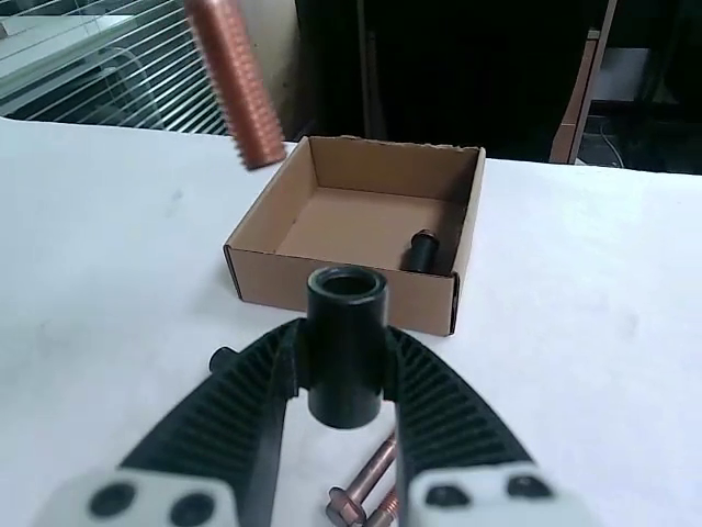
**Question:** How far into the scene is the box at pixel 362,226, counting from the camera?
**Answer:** about 40.5cm

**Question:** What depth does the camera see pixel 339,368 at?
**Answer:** about 12.6cm

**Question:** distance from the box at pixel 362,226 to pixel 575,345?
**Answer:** about 18.3cm

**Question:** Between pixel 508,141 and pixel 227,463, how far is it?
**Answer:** about 92.6cm

